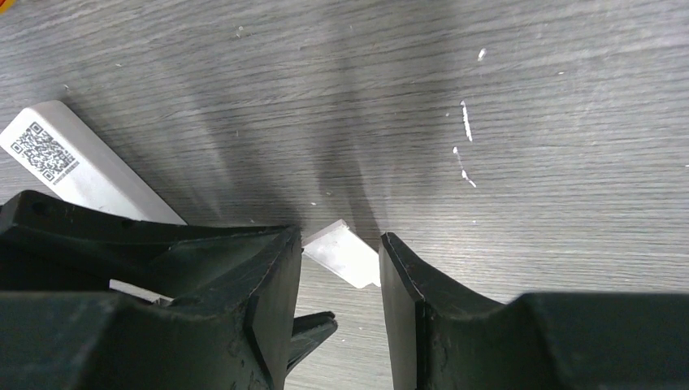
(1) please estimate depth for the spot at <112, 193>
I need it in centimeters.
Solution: 19.9 centimeters
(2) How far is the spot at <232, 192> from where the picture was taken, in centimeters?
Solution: 19.7 centimeters
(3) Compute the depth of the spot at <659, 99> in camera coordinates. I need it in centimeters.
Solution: 11.3 centimeters
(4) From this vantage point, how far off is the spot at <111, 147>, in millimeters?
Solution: 206 millimeters
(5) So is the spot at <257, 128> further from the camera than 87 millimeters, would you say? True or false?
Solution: true
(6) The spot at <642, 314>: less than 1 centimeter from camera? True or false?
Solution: false
